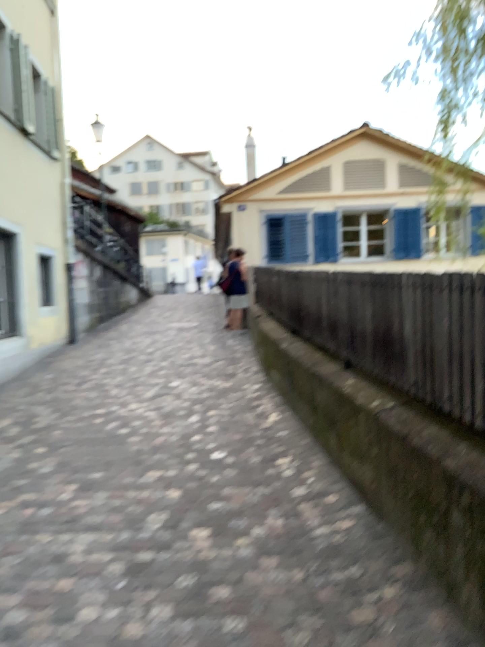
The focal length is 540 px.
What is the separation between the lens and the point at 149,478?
3.46 metres

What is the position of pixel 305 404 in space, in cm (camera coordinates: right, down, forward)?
(53, 72, 447)

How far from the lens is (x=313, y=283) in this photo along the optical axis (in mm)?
4391

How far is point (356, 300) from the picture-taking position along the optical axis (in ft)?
11.1

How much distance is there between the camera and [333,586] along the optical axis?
2.30 m

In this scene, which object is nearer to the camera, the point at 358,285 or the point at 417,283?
the point at 417,283

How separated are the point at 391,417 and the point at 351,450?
670 millimetres

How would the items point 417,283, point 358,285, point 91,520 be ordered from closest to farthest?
point 417,283
point 91,520
point 358,285

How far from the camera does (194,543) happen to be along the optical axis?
2.67 m

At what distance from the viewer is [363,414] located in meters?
2.95

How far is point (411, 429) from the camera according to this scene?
2377 millimetres

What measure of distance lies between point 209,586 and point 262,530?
1.73 ft

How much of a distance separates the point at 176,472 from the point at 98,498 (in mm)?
560

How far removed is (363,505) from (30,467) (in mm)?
2176

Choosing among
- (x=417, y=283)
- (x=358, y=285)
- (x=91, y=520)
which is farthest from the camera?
(x=358, y=285)

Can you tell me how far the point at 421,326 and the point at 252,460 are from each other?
5.81ft

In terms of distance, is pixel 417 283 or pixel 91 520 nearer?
pixel 417 283

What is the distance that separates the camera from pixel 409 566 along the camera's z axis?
2.35 meters

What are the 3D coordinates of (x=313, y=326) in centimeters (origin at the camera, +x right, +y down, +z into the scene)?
(61, 8, 460)

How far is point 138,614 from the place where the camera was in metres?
2.14

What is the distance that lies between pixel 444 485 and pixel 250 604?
92 cm

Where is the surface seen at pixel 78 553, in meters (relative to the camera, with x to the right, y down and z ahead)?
(-0.77, 1.12, 2.57)
